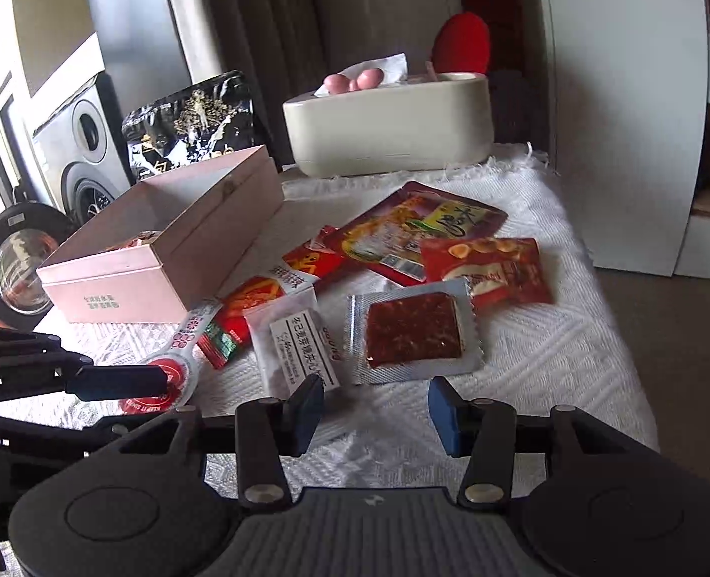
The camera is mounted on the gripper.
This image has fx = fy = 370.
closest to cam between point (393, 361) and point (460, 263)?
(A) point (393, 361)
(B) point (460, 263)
A

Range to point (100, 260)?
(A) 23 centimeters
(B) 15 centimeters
A

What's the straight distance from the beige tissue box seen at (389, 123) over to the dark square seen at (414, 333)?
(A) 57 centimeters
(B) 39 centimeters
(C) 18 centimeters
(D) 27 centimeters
D

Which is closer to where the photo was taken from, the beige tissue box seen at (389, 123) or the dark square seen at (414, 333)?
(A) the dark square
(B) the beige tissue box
A

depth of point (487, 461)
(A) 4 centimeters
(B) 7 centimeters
B

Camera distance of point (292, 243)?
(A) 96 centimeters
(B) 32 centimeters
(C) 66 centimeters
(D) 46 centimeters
B

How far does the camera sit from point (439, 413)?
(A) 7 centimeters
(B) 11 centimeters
B

